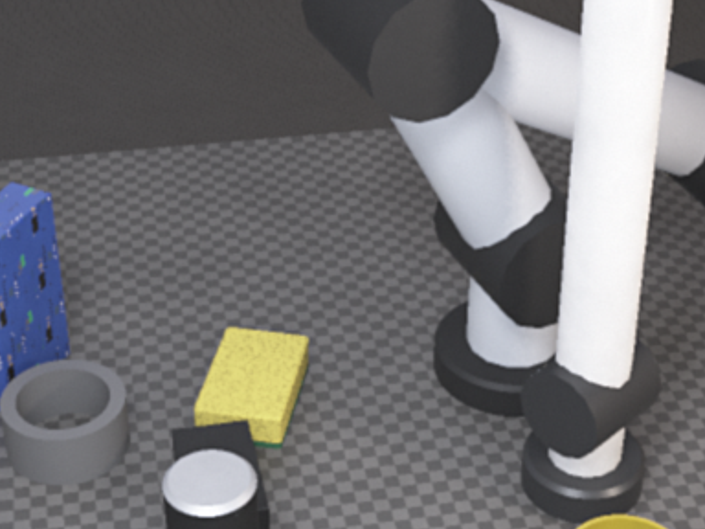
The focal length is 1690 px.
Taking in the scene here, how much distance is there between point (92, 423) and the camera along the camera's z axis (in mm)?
1353

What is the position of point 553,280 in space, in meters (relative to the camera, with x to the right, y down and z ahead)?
(0.162, 0.013, 1.363)

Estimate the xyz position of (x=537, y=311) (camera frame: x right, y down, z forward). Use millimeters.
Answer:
(150, 38, 1374)

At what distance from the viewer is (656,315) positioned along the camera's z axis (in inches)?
60.93

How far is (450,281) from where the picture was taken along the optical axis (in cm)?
158.9

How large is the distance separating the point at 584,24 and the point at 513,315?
1.036ft

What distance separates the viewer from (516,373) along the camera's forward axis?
1.424 m

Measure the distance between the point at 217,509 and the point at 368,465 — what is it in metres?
0.238

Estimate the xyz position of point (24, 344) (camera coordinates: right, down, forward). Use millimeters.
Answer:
(-273, 67, 1424)

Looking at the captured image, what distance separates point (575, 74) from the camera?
4.271 ft

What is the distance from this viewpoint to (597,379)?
126.4 centimetres

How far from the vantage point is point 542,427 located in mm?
1303

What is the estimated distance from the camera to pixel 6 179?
5.676 ft

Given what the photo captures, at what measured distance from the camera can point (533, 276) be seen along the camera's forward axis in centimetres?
135.1
